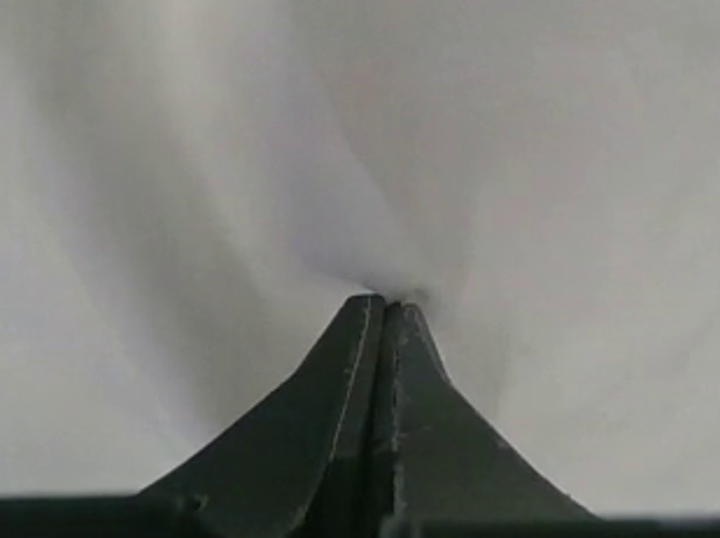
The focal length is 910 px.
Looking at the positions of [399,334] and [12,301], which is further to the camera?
[12,301]

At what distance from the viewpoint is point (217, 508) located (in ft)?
0.240

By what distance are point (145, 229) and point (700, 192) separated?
116mm

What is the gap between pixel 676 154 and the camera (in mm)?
184

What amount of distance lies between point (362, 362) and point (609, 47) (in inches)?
3.66

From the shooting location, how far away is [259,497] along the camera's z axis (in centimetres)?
7.6

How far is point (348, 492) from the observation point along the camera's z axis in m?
0.079

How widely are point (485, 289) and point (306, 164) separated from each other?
0.161 feet

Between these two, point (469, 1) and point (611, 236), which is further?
point (611, 236)

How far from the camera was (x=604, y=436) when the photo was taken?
0.730ft

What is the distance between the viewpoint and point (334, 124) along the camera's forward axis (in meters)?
0.178

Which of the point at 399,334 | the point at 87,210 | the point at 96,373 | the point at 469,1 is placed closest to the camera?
the point at 399,334

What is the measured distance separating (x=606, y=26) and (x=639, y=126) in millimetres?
23

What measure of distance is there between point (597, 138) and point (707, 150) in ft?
0.079

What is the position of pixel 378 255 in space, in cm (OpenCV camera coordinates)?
(0.4, -0.3, 19.4)

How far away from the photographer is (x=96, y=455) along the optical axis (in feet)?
0.718

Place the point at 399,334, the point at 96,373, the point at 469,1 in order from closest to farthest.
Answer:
the point at 399,334 < the point at 469,1 < the point at 96,373

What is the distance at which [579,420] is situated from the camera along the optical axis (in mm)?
219

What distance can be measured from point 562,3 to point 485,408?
0.097 meters

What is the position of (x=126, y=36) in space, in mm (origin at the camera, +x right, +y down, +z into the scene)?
(-43, -43, 167)

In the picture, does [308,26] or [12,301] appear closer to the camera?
[308,26]

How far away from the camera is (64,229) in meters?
0.188

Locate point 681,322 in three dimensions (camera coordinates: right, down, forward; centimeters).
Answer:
(7.4, 1.2, 20.6)
